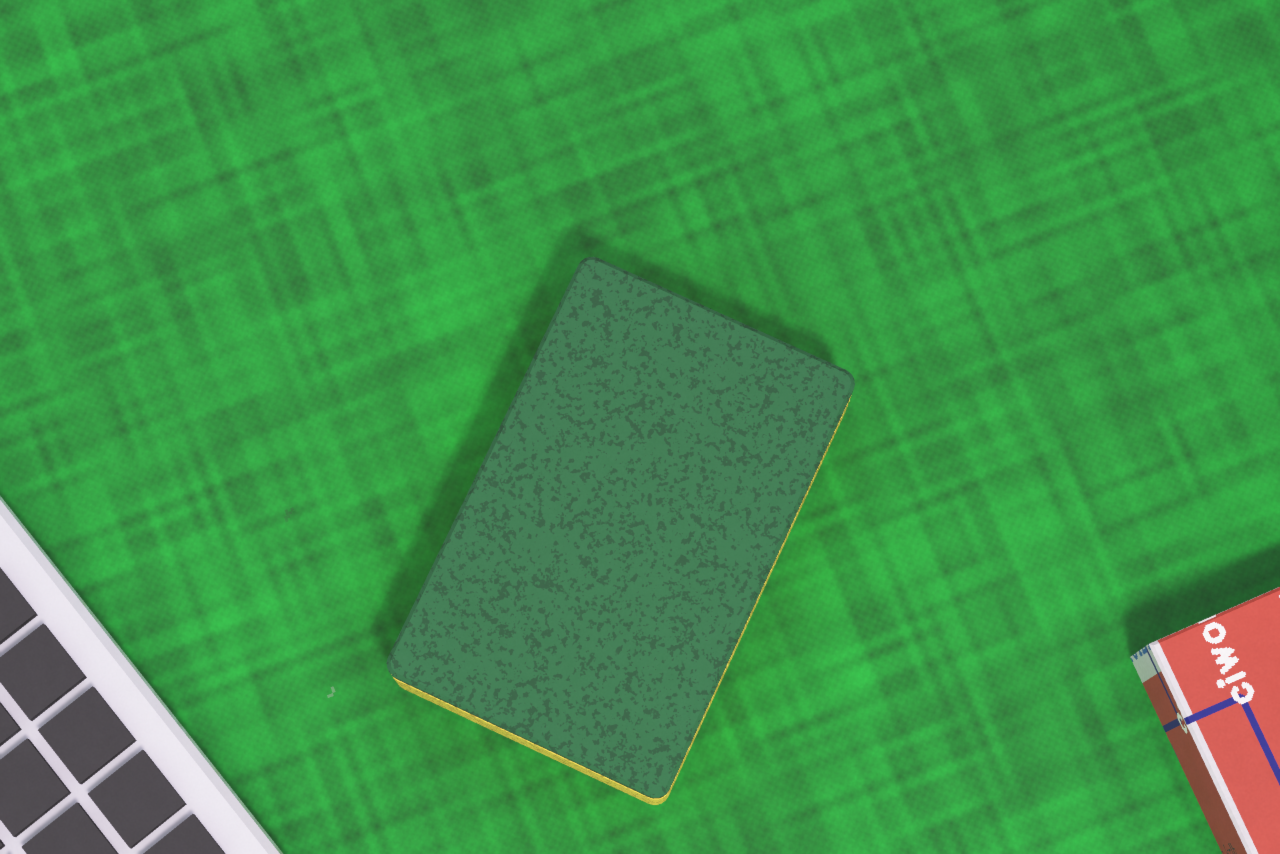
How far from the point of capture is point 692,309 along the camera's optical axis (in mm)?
664

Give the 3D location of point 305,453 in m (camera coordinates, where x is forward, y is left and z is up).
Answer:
(0.684, 0.081, -0.006)

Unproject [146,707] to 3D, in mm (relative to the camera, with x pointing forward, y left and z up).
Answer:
(658, 115, -65)

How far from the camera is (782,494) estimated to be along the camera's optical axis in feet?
2.148

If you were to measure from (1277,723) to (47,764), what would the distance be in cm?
28.2

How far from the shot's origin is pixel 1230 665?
0.648m

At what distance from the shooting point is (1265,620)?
2.133 feet

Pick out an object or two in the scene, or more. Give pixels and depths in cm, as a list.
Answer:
- sponge (621,530): 65.3 cm

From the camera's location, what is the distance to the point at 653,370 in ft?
2.168

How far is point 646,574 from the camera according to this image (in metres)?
0.651

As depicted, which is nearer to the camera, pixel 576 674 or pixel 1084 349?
pixel 576 674

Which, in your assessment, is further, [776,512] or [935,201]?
[935,201]

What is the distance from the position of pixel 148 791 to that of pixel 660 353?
0.156 metres

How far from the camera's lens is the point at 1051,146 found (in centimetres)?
70.0

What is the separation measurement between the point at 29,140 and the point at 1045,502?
10.43 inches

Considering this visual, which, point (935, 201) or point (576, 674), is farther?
point (935, 201)

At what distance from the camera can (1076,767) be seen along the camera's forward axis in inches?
26.36

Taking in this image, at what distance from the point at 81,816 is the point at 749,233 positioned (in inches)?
8.35
